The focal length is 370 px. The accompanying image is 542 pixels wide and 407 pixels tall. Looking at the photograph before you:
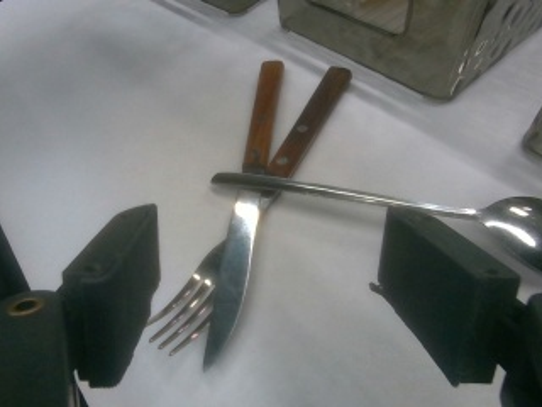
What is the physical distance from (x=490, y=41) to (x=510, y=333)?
200 mm

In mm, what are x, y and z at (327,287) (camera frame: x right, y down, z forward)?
(26, 39, 174)

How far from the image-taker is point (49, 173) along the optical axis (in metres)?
0.235

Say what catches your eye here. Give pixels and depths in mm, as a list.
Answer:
- metal spoon [539,233]: 166 mm
- wood-handled knife [237,246]: 181 mm

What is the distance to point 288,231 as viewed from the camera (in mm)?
192

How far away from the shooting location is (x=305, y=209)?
7.83 inches

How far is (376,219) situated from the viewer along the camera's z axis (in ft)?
0.628

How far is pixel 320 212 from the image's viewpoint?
0.197 metres

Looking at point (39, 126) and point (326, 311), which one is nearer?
point (326, 311)

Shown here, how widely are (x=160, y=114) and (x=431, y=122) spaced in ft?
0.577

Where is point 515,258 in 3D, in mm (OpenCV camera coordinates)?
(107, 24, 172)

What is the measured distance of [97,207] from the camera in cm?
21.4

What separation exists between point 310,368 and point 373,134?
0.448 feet

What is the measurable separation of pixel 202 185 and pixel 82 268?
0.151m

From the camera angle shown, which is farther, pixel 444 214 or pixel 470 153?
pixel 470 153

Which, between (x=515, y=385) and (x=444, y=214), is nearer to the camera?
(x=515, y=385)

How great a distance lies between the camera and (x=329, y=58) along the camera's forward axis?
269 mm

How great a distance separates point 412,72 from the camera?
9.00 inches
